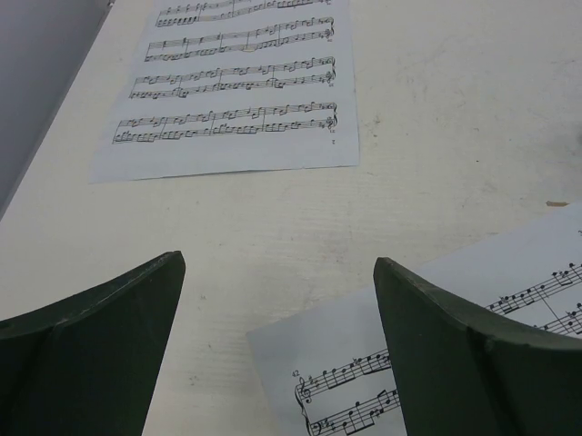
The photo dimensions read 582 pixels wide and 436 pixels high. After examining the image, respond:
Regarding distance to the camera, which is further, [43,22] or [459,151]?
[43,22]

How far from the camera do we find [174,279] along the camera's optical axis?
0.463 ft

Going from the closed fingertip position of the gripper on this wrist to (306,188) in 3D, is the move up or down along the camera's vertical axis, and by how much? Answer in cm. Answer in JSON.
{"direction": "up", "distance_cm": 4.0}

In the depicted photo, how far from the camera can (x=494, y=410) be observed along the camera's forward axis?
0.063 metres

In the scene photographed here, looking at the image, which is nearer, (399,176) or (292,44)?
(399,176)

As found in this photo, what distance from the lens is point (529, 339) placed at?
2.62 inches

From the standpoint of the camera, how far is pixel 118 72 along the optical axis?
0.337 meters

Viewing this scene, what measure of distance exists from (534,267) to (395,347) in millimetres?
123

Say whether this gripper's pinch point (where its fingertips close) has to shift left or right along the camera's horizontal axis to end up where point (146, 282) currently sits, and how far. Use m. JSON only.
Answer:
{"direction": "left", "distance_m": 0.041}

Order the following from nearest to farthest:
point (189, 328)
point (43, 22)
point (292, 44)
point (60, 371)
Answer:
point (60, 371) < point (189, 328) < point (292, 44) < point (43, 22)

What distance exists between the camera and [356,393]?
0.178 m

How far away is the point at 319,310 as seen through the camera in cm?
20.1

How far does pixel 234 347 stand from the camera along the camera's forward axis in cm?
19.9

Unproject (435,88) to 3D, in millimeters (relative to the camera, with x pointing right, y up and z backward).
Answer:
(108, 99, -263)

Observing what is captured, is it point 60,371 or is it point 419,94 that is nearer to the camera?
point 60,371

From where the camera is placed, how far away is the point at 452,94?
0.846 feet

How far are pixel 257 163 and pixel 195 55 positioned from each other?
0.149 m

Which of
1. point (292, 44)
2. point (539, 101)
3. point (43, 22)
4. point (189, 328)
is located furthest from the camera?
point (43, 22)

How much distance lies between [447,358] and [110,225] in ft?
0.788

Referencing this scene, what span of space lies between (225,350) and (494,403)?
159 mm

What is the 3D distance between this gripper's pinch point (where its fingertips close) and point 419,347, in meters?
0.069

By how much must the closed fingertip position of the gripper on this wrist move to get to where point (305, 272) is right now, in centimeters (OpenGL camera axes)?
(1.4, -1.3, -6.4)

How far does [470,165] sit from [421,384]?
0.574 ft

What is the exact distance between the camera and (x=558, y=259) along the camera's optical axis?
0.630 feet

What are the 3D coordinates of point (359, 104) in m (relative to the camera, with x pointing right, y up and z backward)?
(0.053, 0.089, -0.268)

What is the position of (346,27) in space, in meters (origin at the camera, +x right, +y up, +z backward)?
(0.051, 0.170, -0.311)

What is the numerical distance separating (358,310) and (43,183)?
266 mm
